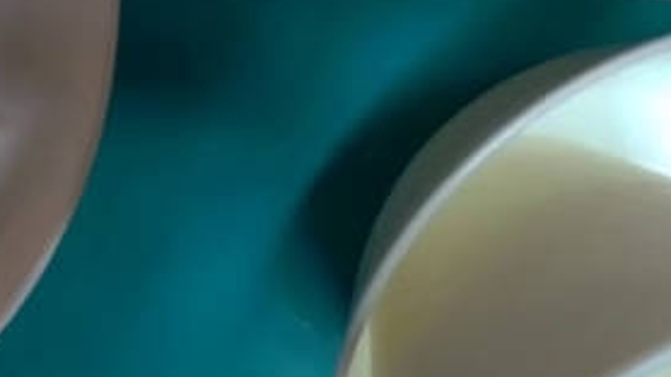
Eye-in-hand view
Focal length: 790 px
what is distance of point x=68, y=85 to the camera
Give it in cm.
About 12.3 centimetres

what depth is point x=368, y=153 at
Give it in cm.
About 14.6 centimetres

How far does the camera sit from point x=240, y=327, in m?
About 0.154 metres

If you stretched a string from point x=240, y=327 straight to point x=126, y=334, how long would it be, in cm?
About 2.1 centimetres

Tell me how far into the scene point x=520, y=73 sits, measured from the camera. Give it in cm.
About 14.4 centimetres

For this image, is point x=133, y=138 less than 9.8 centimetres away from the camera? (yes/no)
No

